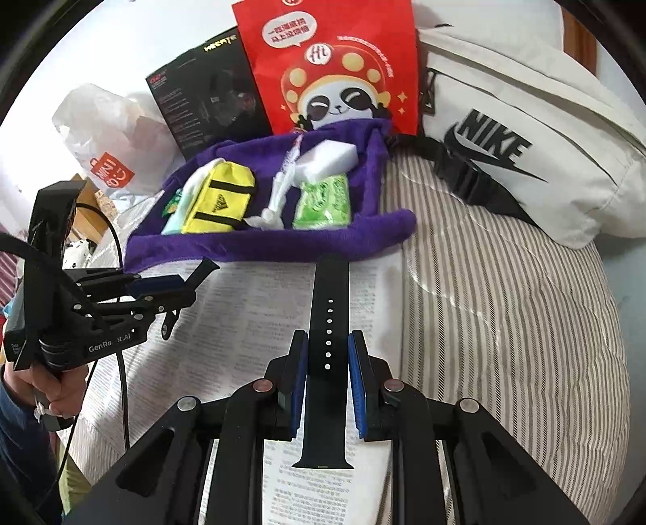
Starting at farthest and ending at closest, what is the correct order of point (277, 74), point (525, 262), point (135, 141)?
point (135, 141)
point (277, 74)
point (525, 262)

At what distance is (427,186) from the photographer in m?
0.270

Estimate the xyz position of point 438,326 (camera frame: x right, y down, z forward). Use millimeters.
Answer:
(85, 41, 177)

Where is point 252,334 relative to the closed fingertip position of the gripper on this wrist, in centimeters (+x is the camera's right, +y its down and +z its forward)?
(-6.6, 1.5, 7.3)

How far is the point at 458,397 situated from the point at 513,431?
0.192 ft

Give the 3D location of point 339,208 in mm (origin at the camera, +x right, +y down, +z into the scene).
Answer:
(11, -60, 220)

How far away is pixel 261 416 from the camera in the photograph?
68mm

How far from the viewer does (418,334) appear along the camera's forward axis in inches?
6.98

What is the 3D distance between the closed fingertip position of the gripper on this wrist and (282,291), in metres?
0.103

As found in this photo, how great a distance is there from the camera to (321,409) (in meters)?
0.104

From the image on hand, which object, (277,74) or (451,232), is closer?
(451,232)

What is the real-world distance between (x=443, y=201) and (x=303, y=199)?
0.511ft

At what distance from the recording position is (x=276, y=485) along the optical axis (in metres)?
0.125

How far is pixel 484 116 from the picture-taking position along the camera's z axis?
0.188 metres

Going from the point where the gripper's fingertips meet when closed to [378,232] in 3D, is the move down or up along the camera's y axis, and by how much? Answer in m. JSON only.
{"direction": "up", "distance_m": 0.069}

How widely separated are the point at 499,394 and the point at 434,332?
7.4cm

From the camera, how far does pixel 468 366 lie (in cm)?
15.5

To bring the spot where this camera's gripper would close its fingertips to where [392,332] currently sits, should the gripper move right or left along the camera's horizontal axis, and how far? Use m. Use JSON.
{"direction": "right", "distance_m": 0.047}

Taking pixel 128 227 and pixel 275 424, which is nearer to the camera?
pixel 275 424

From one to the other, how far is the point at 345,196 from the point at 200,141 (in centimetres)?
34.0

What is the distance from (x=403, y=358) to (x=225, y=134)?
0.431 meters

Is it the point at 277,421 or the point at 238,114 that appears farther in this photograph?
the point at 238,114

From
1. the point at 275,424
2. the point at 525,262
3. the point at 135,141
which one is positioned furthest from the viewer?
the point at 135,141

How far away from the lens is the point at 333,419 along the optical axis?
0.333ft

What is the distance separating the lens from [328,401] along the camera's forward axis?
106 mm

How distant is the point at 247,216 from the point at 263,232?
0.083 meters

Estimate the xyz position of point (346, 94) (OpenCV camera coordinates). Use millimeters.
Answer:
(25, -243, 272)
